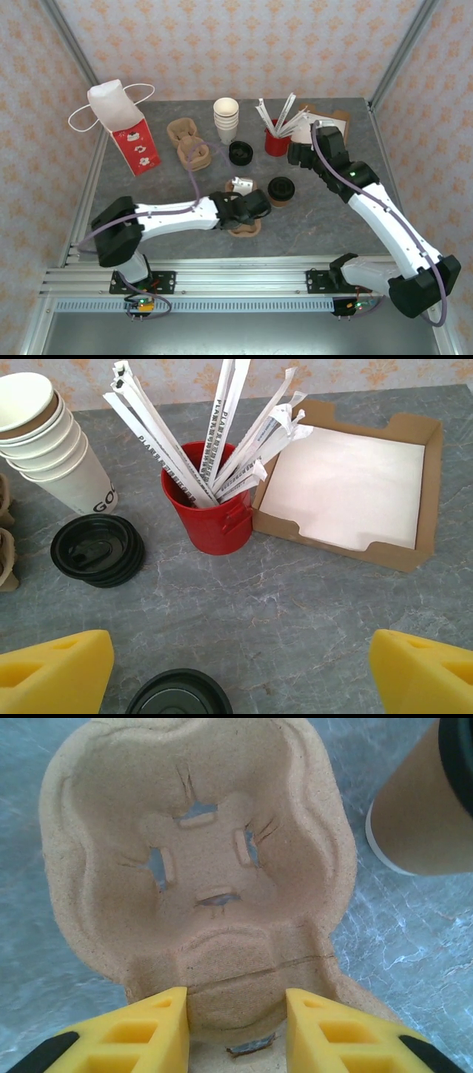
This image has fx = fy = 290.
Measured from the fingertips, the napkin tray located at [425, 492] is 38.4 centimetres away.
